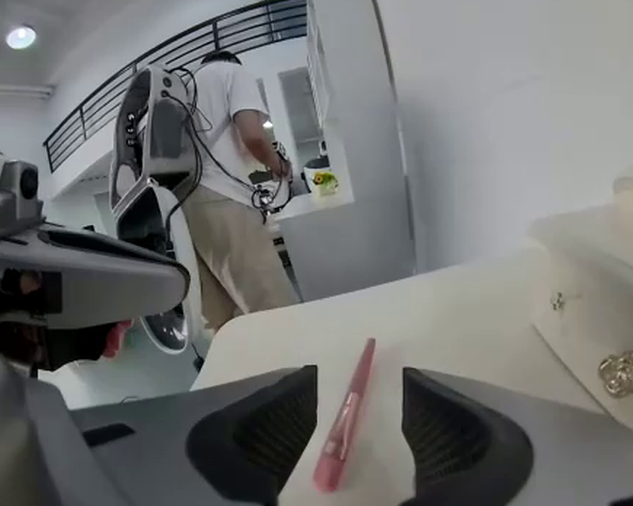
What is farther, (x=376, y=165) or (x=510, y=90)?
(x=376, y=165)

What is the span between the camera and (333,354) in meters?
0.18

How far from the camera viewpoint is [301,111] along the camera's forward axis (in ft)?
8.82

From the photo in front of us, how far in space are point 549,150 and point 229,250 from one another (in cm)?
78.3

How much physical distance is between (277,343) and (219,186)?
58.1cm

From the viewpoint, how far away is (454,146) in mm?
464

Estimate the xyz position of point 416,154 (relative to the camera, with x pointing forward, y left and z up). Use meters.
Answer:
(0.727, -0.364, 0.375)

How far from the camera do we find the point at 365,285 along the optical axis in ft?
3.50

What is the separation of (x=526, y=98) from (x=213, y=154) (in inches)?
30.12

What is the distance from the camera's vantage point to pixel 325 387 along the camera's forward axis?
15.1 cm

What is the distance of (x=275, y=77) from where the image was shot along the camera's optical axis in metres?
2.44

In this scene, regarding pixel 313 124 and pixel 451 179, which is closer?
pixel 451 179

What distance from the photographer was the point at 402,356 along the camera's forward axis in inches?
6.02

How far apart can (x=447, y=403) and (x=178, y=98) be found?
85.8 centimetres

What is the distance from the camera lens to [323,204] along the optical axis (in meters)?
1.03

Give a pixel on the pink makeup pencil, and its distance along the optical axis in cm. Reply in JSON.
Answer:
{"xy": [345, 416], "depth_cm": 11.8}

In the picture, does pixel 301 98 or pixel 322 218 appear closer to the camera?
pixel 322 218

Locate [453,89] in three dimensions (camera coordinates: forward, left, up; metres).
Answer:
(0.393, -0.310, 0.404)
